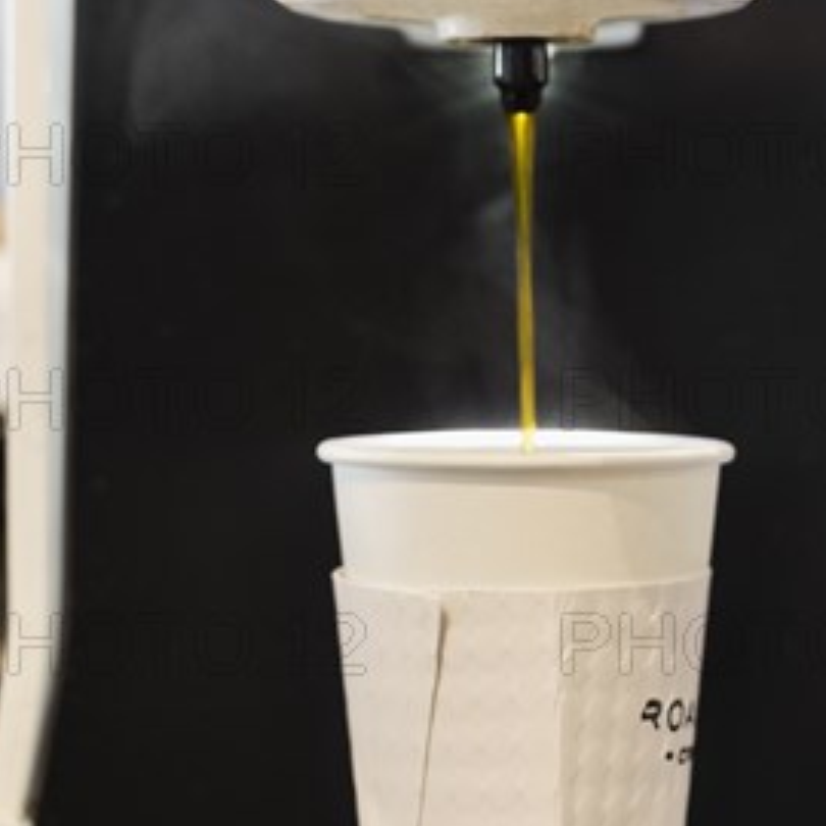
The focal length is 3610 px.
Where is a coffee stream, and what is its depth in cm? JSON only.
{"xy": [524, 264], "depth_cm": 80.7}
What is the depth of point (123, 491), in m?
0.83
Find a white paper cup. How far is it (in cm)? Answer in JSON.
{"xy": [521, 695], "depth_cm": 75.1}
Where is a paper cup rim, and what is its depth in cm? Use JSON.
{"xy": [524, 460], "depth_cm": 74.5}
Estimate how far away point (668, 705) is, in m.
0.77
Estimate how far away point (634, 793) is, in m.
0.76
